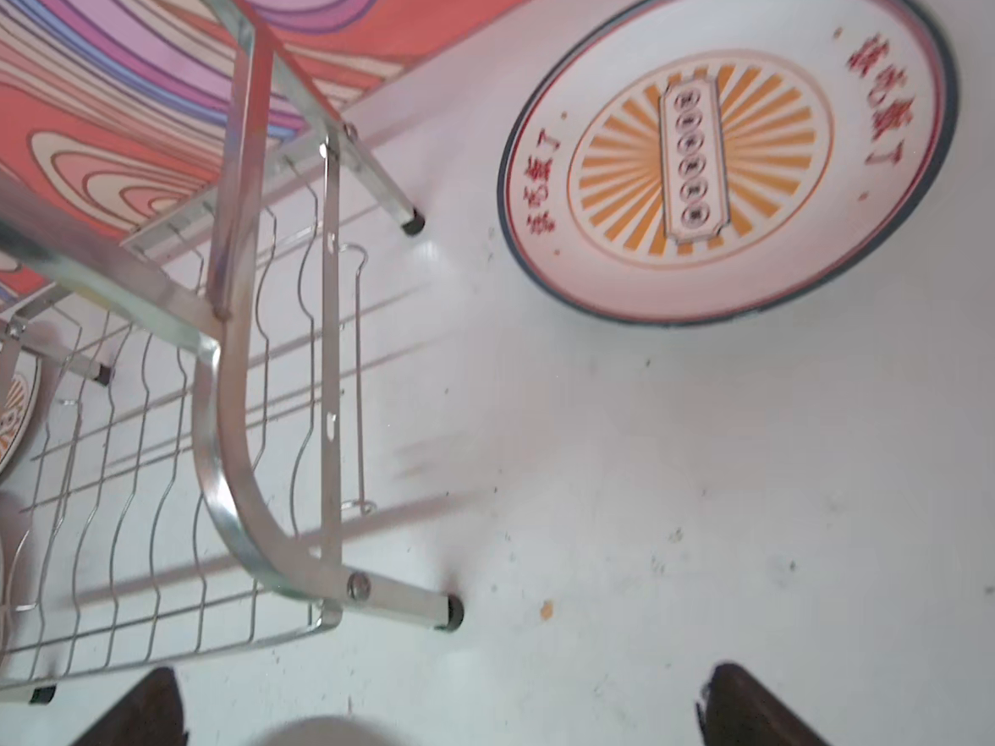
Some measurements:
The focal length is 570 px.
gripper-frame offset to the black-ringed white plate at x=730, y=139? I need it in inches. right by 6.0 in, then up by 2.2 in, then forward by 9.6 in
